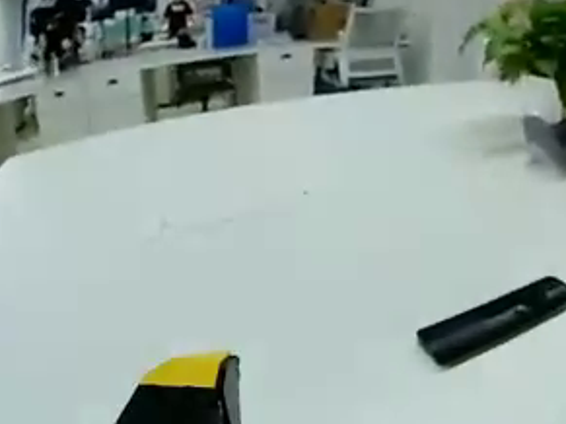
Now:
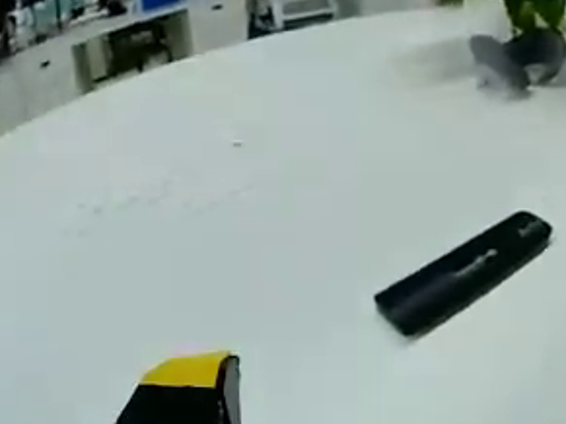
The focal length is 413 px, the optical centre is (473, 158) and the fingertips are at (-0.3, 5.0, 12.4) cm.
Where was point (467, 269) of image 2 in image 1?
[498, 318]
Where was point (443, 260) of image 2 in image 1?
[478, 309]
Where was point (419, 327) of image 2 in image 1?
[451, 360]
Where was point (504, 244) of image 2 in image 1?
[532, 301]
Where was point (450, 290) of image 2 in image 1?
[481, 334]
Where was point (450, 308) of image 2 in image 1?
[480, 348]
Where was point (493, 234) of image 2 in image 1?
[523, 292]
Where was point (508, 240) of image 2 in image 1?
[536, 298]
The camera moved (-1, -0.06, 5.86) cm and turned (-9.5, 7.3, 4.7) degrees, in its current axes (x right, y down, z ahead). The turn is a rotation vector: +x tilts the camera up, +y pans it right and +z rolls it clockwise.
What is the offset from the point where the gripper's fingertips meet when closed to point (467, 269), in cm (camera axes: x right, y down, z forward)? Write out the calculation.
Same point in image 1: (498, 318)
Lens distortion: too large to triangulate
Estimated depth ~ 28.2 cm
Right of the camera = (x - centre x) * depth / focal length = (467 - 473) * 28.2 / 413 = -0.4 cm
Down from the camera = (y - centre y) * depth / focal length = (269 - 158) * 28.2 / 413 = 7.6 cm
From the fingertips = (right, down, depth) - fingertips = (-0.4, 7.6, 28.2) - (-0.3, 5.0, 12.4) = (-0.1, 2.6, 15.8) cm
If I closed now, would that point be between the fingertips? no
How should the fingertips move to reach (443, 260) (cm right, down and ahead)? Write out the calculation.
Same point in image 1: (478, 309)
Lens distortion: too large to triangulate
Estimated depth ~ 29.1 cm
Right of the camera = (x - centre x) * depth / focal length = (443 - 473) * 29.1 / 413 = -2.1 cm
Down from the camera = (y - centre y) * depth / focal length = (260 - 158) * 29.1 / 413 = 7.2 cm
From the fingertips = (right, down, depth) - fingertips = (-2.1, 7.2, 29.1) - (-0.3, 5.0, 12.4) = (-1.8, 2.2, 16.7) cm
If I closed now, would that point be between the fingertips? no
